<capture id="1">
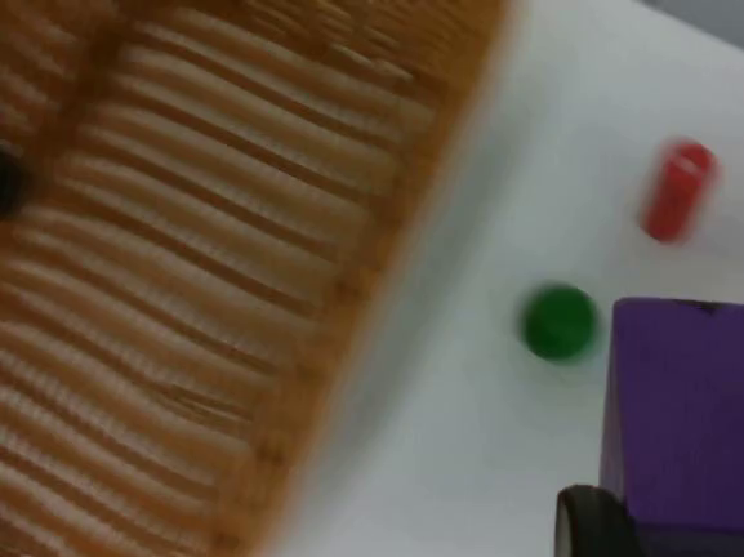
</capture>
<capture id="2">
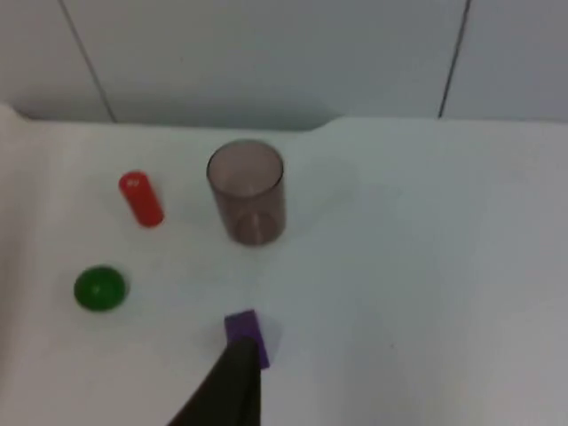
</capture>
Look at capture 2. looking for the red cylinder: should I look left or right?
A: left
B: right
A
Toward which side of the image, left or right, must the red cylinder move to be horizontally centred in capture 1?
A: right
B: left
B
